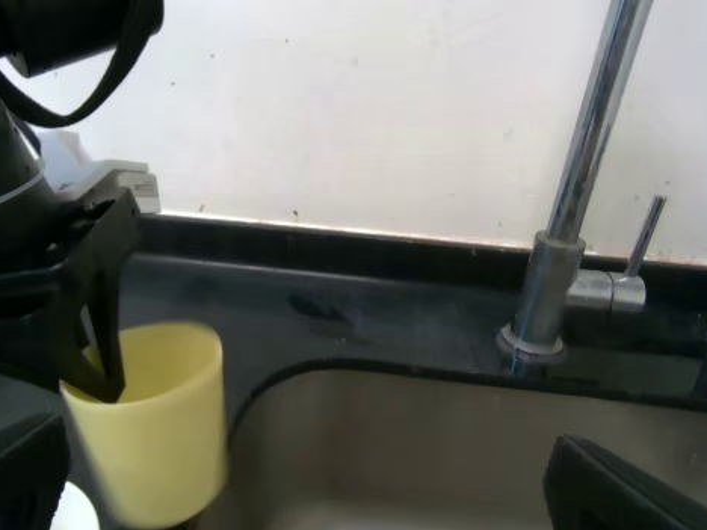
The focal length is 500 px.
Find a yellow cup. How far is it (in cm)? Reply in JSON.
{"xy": [153, 437], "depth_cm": 22.0}
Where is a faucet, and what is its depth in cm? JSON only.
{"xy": [562, 286], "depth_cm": 38.3}
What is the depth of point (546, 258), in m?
0.38
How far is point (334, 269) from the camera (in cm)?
51.5
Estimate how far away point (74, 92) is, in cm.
49.0
